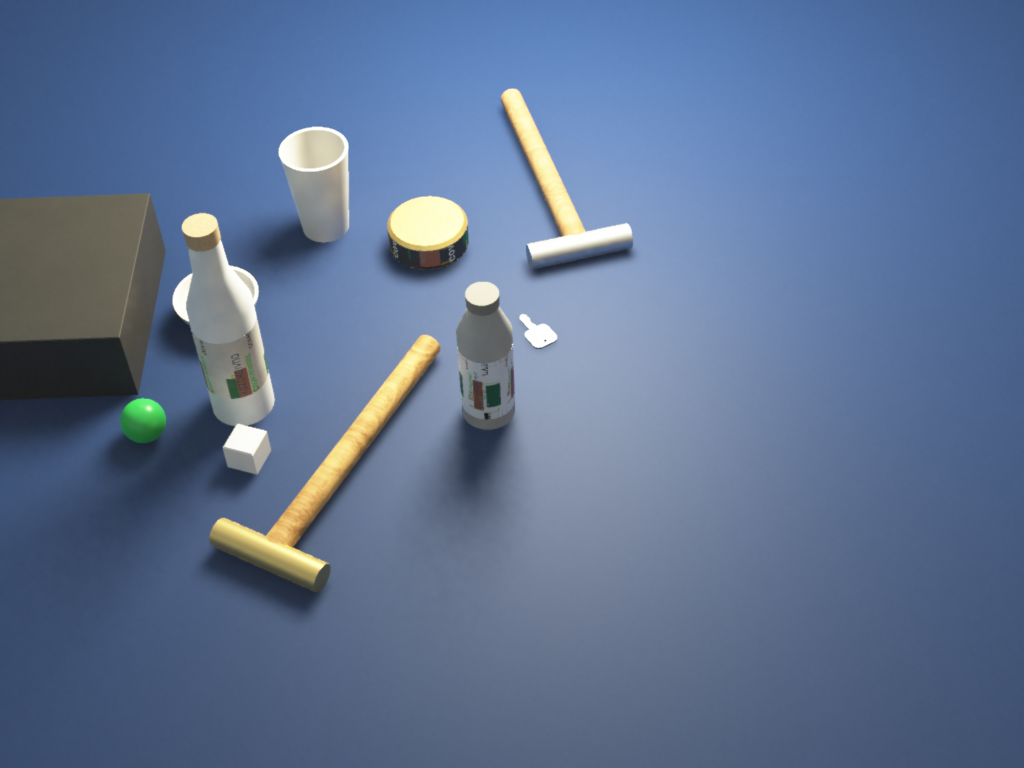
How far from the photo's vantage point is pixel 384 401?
1.376 metres

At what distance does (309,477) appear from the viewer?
1.348 metres

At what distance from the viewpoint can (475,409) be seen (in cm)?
136.3

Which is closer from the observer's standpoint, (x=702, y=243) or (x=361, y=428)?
(x=361, y=428)

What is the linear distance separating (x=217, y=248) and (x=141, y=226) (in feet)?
0.815

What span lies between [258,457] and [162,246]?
0.325 meters

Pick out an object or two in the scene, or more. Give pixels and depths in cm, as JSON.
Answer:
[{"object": "cup", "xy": [320, 185], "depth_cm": 149.5}, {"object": "hammer", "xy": [323, 483], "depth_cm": 131.2}]

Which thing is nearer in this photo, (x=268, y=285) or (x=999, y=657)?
(x=999, y=657)

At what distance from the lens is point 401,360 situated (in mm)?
1419

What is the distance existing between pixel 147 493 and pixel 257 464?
0.343 ft

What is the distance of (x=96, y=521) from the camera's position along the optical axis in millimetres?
1320

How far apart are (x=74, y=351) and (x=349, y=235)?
0.336 m

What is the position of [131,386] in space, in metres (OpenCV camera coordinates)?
(-0.371, 0.002, 1.412)

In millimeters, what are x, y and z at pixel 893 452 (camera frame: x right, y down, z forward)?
(356, 64, 1351)

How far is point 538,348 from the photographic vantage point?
4.755 ft

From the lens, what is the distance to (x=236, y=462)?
134.7cm

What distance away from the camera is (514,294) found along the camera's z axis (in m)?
1.503
